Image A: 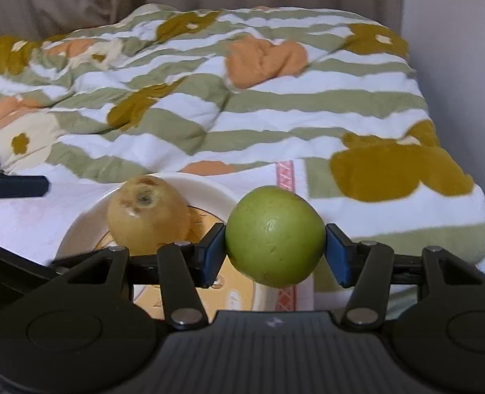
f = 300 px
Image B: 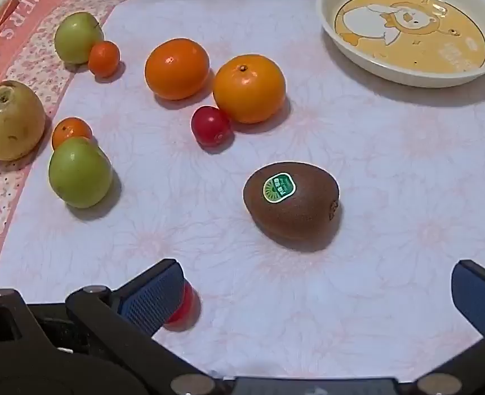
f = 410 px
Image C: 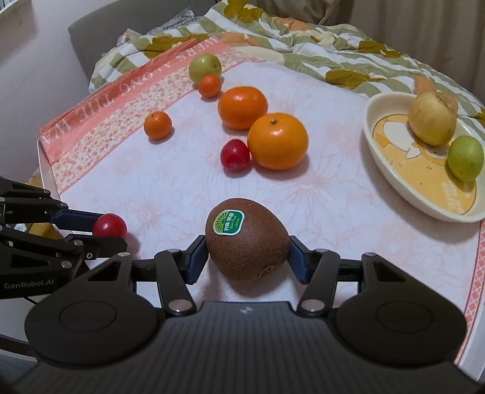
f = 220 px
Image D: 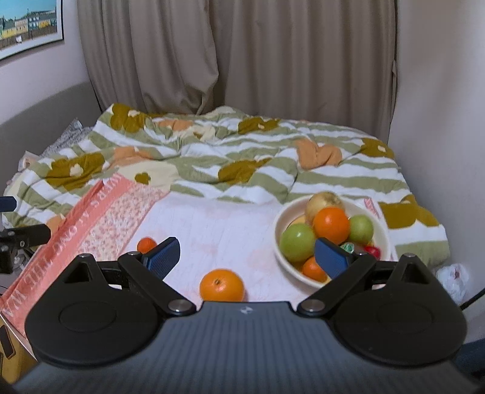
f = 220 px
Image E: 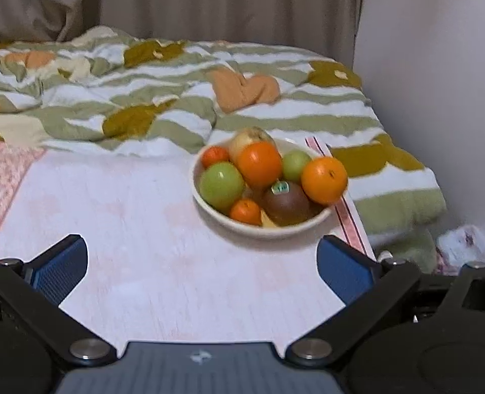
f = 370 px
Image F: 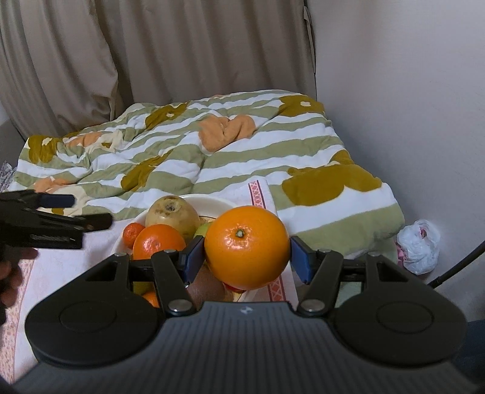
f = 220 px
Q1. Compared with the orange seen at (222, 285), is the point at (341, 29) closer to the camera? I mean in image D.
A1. No.

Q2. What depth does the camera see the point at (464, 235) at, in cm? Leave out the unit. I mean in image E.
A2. 83.0

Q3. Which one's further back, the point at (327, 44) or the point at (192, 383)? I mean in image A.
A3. point at (327, 44)

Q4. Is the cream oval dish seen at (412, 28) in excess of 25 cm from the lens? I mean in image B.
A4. Yes.

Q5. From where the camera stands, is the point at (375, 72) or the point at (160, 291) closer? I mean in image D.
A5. point at (160, 291)

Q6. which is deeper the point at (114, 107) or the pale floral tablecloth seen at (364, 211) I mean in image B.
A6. point at (114, 107)

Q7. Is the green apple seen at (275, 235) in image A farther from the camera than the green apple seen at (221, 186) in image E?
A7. No.

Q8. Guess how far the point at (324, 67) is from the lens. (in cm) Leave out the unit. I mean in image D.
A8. 118.2

